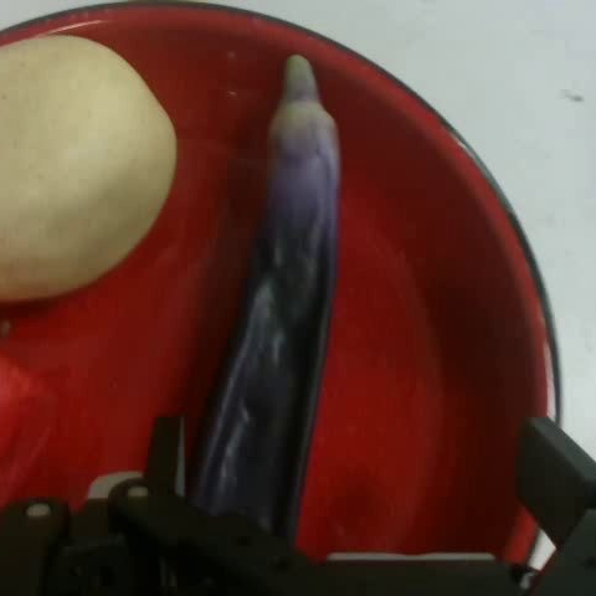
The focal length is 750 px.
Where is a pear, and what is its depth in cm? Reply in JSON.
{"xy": [34, 160], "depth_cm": 21.0}
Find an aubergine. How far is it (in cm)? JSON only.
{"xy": [277, 323], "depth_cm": 23.6}
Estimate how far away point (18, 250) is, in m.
0.216
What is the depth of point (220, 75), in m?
0.262
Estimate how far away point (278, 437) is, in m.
0.227
